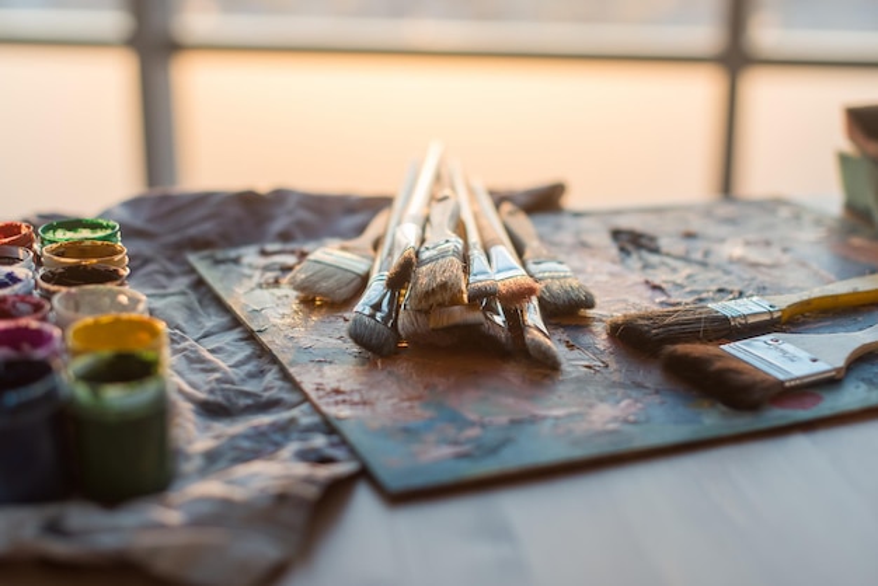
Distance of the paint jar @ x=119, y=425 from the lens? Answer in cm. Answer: 59.1 centimeters
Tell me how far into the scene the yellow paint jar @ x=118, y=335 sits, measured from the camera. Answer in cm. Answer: 64.5 centimeters
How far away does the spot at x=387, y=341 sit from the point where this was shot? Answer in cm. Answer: 72.9 centimeters
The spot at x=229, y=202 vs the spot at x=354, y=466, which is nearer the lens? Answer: the spot at x=354, y=466
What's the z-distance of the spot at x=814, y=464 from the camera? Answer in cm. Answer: 65.9 centimeters
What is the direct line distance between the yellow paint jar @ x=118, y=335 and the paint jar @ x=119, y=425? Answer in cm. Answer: 6.4 centimeters
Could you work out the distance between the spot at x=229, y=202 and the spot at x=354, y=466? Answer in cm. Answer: 35.0 centimeters
